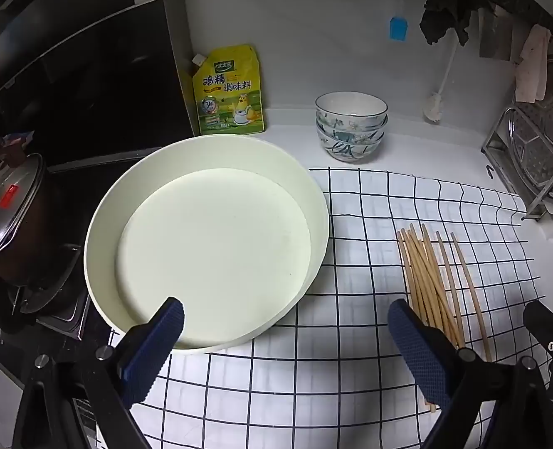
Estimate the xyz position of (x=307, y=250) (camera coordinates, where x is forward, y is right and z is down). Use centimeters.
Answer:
(29.8, 3.6, 3.0)

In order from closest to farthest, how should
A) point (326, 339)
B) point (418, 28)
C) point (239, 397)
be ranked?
point (239, 397), point (326, 339), point (418, 28)

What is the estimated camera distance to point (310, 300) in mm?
285

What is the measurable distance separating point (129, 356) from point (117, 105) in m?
0.468

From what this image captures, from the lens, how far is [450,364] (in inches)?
2.28

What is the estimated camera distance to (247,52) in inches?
14.63

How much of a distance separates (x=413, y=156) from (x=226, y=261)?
0.400 m

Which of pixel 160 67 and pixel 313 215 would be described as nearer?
pixel 313 215

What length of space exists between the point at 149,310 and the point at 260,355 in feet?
0.445

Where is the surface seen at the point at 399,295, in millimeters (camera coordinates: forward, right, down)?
(282, 153, 89)

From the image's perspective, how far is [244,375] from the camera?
0.236 m

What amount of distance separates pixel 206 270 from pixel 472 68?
0.603 m

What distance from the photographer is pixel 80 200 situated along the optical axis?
374 mm

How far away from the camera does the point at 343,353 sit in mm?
247

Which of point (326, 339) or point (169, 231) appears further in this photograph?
point (169, 231)

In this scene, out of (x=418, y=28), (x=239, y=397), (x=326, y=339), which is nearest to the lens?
(x=239, y=397)

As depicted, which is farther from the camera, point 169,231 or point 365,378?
point 169,231

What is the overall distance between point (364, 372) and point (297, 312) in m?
0.104

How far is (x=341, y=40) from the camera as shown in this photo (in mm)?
345

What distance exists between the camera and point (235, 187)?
0.357 m

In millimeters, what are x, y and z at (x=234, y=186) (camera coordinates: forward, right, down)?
(358, -60, -55)

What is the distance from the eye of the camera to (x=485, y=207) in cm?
34.0

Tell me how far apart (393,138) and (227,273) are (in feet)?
1.378
